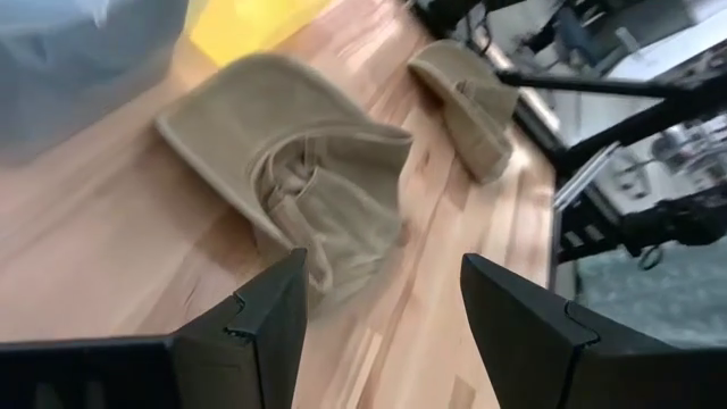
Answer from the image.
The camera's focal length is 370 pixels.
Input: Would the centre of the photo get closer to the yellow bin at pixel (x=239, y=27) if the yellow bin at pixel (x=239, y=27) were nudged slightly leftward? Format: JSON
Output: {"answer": "no"}
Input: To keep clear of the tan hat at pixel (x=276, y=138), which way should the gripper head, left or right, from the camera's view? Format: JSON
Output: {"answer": "right"}
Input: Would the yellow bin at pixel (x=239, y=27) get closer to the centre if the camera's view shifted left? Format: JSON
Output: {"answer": "yes"}
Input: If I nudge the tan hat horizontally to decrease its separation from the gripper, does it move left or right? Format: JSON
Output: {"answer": "right"}
